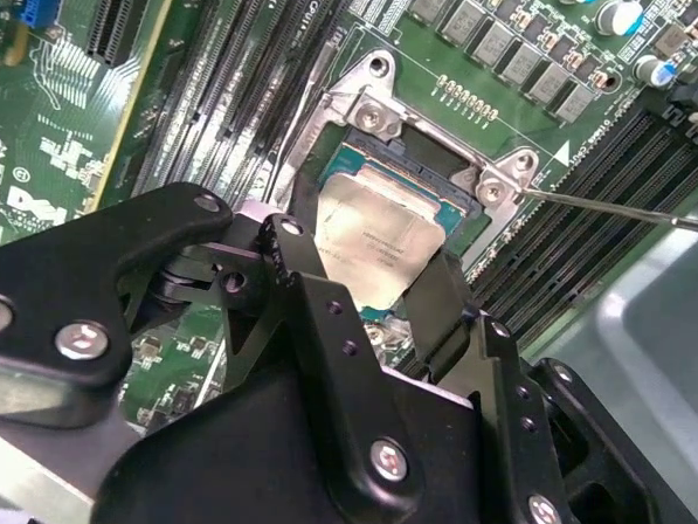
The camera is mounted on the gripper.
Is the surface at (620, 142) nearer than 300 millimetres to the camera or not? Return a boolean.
true
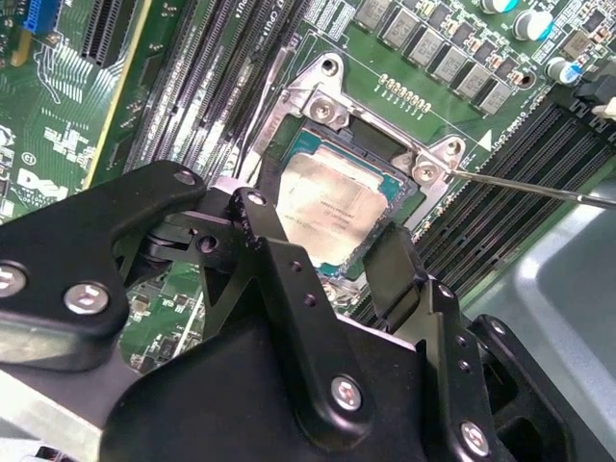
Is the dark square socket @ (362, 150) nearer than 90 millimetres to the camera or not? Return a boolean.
false
